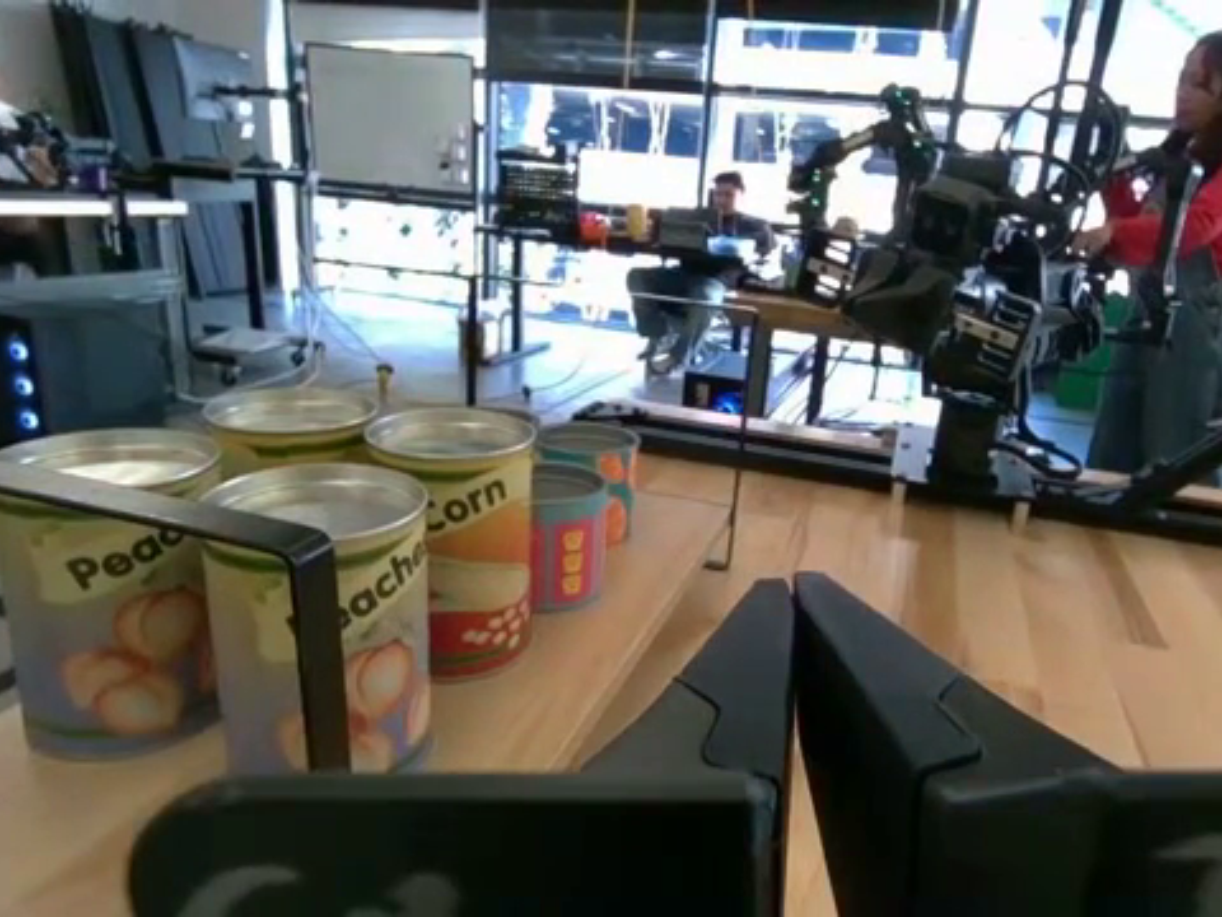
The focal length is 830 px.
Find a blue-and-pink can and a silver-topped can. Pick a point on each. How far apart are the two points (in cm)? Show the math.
Blue-and-pink can: at (568, 487), depth ≈ 41.9 cm
Silver-topped can: at (100, 574), depth ≈ 26.0 cm
Difference in the image plane ≈ 12.5 cm
Depth difference = 41.9 - 26.0 = 15.9 cm
Total distance = √(difference in the image plane² + depth difference²) = √(12.5² + 15.9²) = 20.2 cm
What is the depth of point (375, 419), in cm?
34.8
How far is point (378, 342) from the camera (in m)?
3.844
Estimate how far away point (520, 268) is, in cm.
378.0
